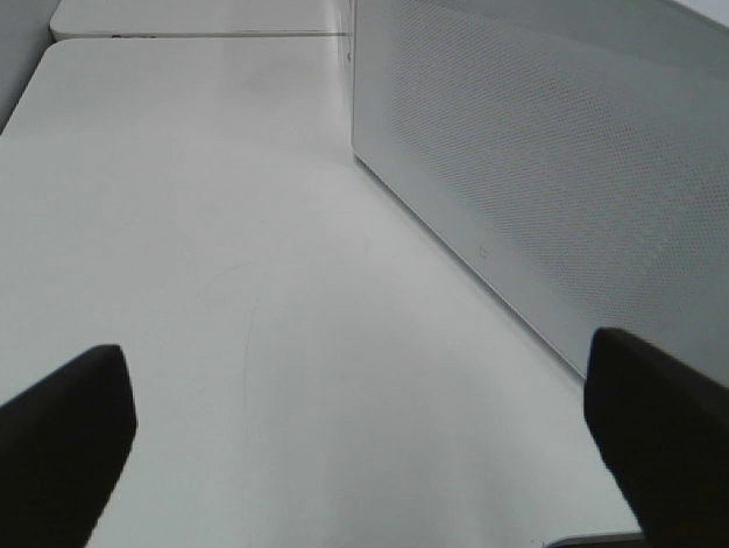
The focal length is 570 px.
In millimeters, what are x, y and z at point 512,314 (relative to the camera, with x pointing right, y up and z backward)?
(114, -31, -443)

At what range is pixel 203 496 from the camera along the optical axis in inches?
13.91

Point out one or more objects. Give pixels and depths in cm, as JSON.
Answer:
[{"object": "perforated microwave wall", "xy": [551, 170], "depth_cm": 33.9}]

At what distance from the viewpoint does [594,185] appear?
1.041ft

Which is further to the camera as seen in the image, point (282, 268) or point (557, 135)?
point (282, 268)

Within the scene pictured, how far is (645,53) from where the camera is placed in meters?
0.259

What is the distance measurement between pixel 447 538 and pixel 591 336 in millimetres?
153

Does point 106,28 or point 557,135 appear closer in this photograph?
point 557,135

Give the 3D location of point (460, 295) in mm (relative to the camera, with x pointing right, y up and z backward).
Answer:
(75, -17, -452)

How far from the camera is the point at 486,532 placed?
0.345 m

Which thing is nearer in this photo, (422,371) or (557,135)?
(557,135)

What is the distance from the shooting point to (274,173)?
0.537m

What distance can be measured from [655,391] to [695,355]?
0.809 feet

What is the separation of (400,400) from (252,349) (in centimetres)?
11.2

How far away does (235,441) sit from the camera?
375 millimetres

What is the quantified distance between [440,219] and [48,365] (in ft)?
1.010

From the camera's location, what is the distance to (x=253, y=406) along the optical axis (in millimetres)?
390

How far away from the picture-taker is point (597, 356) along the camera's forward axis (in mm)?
118
